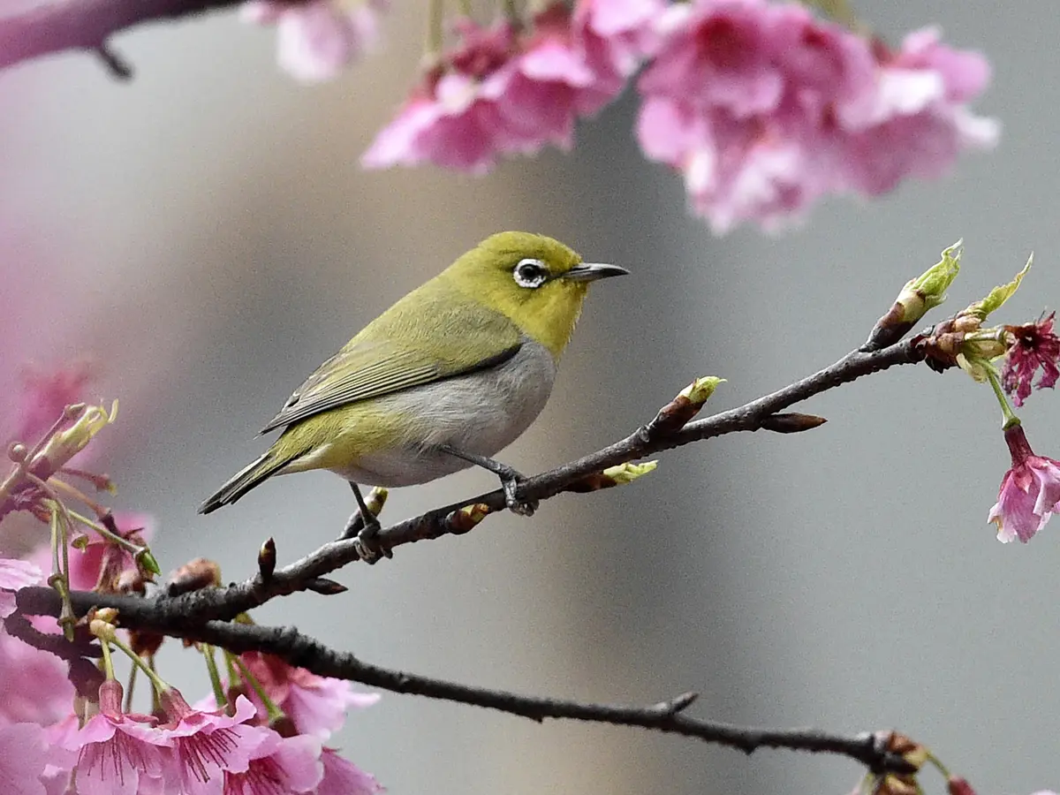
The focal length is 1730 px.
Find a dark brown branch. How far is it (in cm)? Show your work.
Pixel: (476, 695)
Edge pixels: (18, 600), (908, 765)
Size in the image = sqrt((908 - 18)^2 + (765 - 600)^2) = 905 px
Physical size ≈ 18.0 cm
Depth = focal length * physical size / size in the image = 1730 * 18.0 / 905 = 34.4 cm
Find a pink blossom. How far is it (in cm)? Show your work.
Pixel: (302, 694)
Edge pixels: (230, 684), (374, 703)
Size in the image = sqrt((374 - 230)^2 + (703 - 684)^2) = 145 px
Physical size ≈ 3.0 cm
Depth = focal length * physical size / size in the image = 1730 * 3.0 / 145 = 35.8 cm
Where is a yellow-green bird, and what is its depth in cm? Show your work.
Pixel: (438, 375)
Edge pixels: (202, 512), (619, 267)
Size in the image = sqrt((619 - 202)^2 + (512 - 267)^2) = 484 px
Physical size ≈ 11.7 cm
Depth = focal length * physical size / size in the image = 1730 * 11.7 / 484 = 41.8 cm
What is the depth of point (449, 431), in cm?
40.8
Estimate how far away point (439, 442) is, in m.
0.405
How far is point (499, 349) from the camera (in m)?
0.429
